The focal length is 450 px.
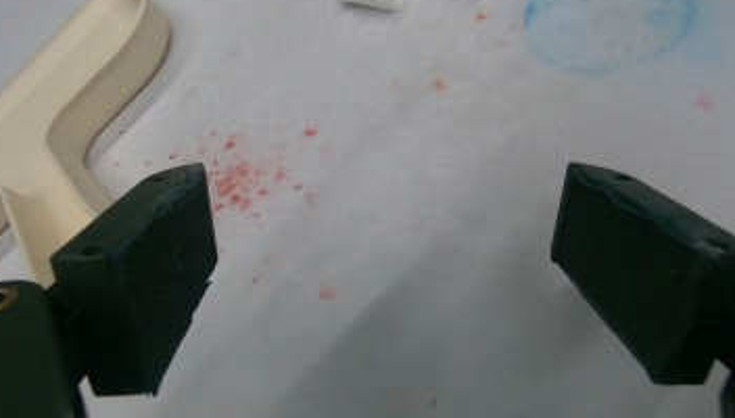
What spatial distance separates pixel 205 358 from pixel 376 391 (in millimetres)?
54

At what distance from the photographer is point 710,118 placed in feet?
0.376

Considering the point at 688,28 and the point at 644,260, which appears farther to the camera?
the point at 688,28

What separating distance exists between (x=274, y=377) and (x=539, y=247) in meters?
0.078

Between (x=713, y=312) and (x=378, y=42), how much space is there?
5.19 inches

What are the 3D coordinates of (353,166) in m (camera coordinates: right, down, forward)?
(-0.004, -0.013, 0.144)

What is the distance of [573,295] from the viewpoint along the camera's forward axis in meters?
0.107

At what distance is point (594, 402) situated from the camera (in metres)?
0.096

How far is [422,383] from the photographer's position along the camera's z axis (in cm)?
10.9

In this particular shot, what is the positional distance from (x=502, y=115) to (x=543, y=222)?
0.118 ft

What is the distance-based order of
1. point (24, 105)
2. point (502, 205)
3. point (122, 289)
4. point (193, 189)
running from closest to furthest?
point (122, 289) → point (193, 189) → point (502, 205) → point (24, 105)

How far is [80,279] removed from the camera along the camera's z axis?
0.221 ft

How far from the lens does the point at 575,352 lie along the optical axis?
102mm

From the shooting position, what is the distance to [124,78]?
190 mm

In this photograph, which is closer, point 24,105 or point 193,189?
point 193,189

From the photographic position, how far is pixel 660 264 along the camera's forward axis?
0.070 m

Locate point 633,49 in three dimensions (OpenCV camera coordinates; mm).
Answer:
(75, -45, 130)

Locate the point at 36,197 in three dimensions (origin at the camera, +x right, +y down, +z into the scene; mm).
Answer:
(-140, -5, 189)

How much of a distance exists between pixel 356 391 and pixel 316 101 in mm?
98

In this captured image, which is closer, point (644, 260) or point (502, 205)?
point (644, 260)

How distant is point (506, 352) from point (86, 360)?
8.6cm

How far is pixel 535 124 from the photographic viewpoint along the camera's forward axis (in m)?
0.130

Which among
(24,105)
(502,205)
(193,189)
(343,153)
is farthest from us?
(24,105)
